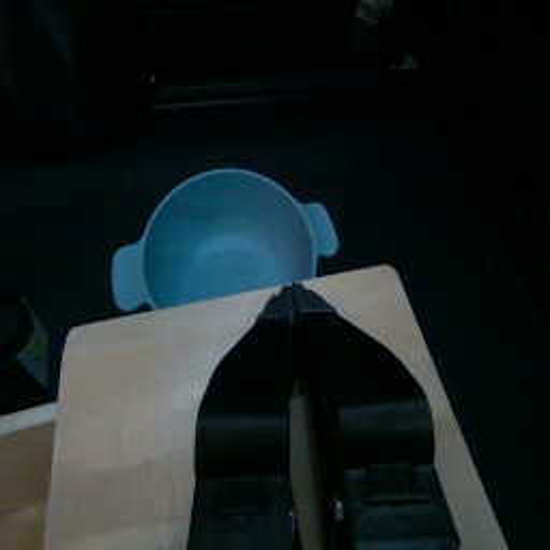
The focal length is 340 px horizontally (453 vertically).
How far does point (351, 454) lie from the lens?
0.071 meters

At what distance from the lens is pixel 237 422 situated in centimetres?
7.0

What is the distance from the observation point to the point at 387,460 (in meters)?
0.070

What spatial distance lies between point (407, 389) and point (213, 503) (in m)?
0.044

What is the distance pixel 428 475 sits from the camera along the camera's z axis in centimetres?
6.8

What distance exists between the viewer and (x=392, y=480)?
67 mm

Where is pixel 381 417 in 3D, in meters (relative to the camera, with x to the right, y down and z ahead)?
(0.023, 0.022, 0.070)

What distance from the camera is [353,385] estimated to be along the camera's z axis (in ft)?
0.249

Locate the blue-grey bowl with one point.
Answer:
(218, 248)

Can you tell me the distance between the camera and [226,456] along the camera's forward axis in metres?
0.070

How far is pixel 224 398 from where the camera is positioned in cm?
7.4

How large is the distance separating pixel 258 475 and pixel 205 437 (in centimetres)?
1.3

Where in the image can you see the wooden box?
[153, 432]

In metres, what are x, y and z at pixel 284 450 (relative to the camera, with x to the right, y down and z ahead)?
(0.002, 0.027, 0.070)
